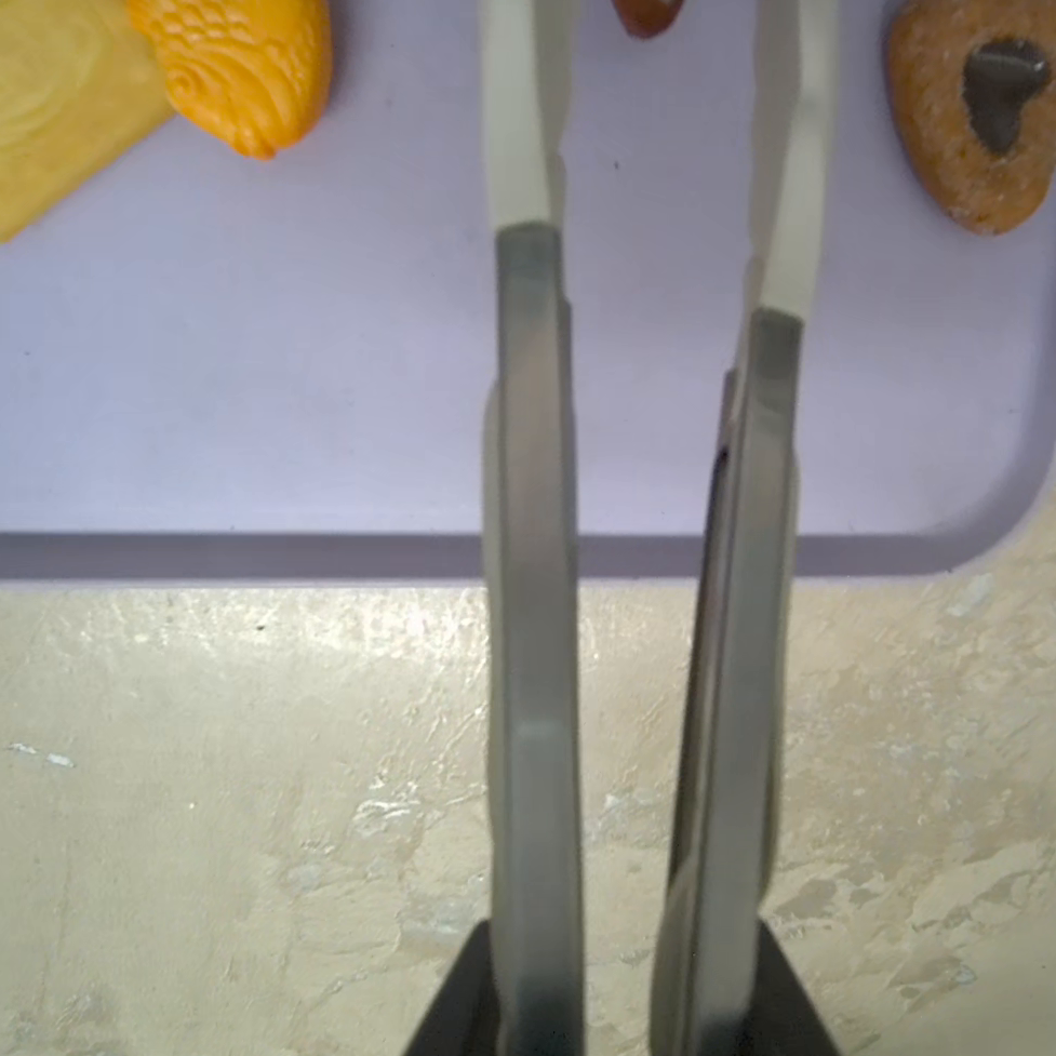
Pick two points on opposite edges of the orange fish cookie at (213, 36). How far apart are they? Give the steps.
Actual size: about 3.4 cm
Edge pixels: (146, 36), (330, 36)
Size in pixels = 330 - 146 = 184 px
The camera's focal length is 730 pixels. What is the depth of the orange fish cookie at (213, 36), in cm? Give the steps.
Distance from the camera = focal length * actual size / size in pixels = 730 * 3.4 / 184 = 13.5 cm
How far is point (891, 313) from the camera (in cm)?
18.9
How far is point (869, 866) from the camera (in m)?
0.26
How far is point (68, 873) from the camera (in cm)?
22.5
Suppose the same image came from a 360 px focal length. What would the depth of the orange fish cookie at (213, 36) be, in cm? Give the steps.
Distance from the camera = focal length * actual size / size in pixels = 360 * 3.4 / 184 = 6.7 cm
